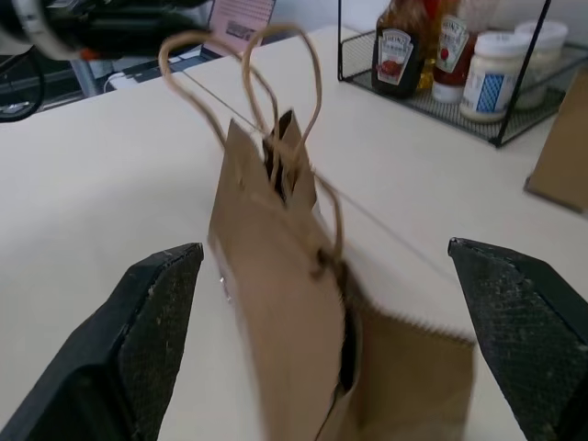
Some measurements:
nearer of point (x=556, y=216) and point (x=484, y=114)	point (x=556, y=216)
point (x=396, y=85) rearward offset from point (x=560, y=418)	46.7 centimetres
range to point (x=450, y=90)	50.8 centimetres
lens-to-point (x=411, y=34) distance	48.6 centimetres
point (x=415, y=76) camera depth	51.9 centimetres
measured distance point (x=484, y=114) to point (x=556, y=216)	17.4 centimetres
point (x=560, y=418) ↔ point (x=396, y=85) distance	53.4 centimetres
